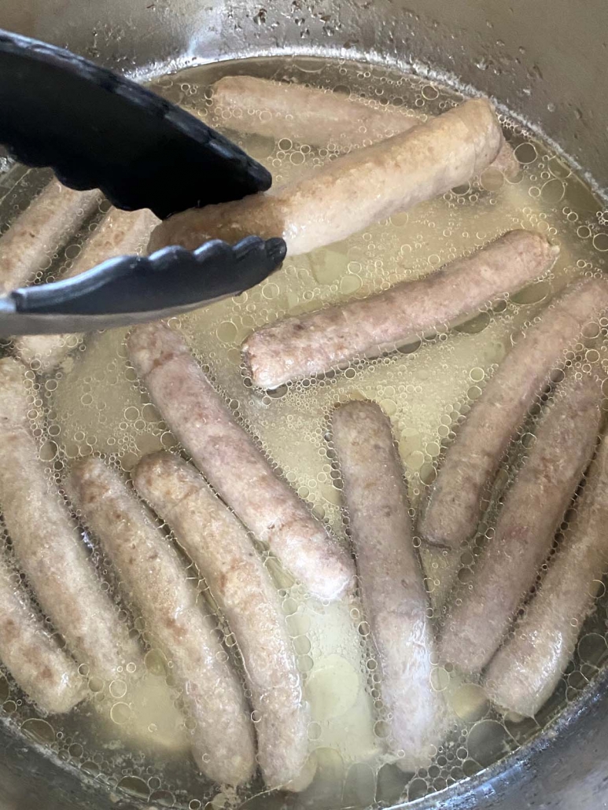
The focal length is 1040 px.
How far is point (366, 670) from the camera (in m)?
0.29
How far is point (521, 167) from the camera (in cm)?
34.4
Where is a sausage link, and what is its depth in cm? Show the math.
Position in the image: (390, 579)
Edges: (354, 401), (425, 763)
Apparent size = sqrt((425 - 354)**2 + (763 - 401)**2) = 369 px
True size ~ 10.0 cm
Depth = focal length * true size / apparent size = 1040 * 10.0 / 369 = 28.2 cm
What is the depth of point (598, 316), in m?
0.31
